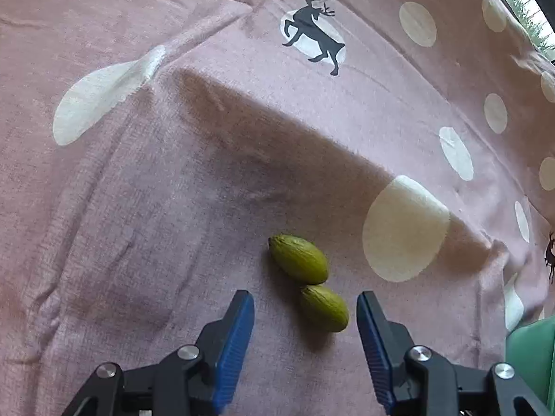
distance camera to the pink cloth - 3 in
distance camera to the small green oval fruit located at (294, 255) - 5 in
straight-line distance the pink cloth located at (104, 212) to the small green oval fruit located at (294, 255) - 3 in
